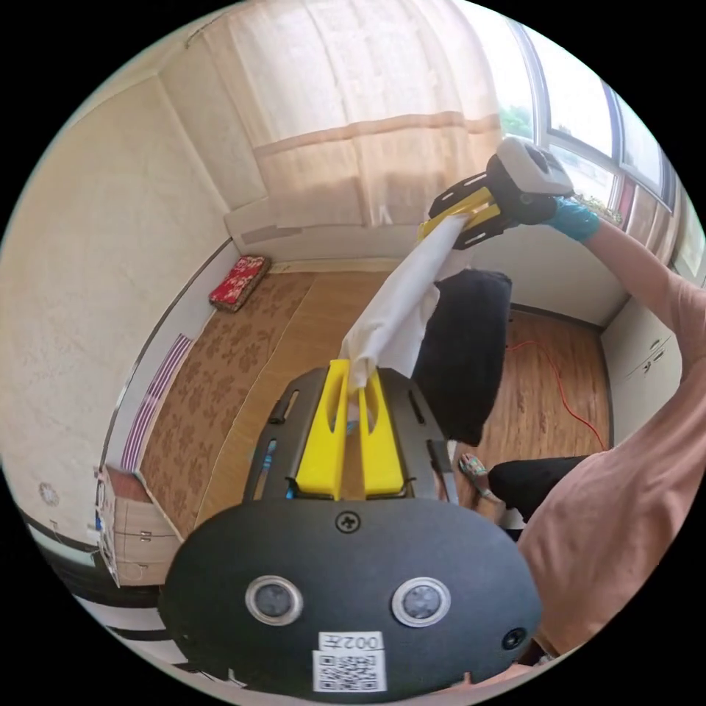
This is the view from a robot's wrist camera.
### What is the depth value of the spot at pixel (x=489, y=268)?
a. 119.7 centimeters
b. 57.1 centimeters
a

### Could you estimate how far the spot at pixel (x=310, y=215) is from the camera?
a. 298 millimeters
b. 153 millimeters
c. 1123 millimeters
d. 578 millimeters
c

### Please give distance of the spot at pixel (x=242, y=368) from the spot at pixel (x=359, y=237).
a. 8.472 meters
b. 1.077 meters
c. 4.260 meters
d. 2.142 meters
b

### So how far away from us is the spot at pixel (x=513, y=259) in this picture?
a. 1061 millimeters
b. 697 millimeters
a

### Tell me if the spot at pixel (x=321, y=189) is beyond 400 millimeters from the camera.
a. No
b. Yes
b

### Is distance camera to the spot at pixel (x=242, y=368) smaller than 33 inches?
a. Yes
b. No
b

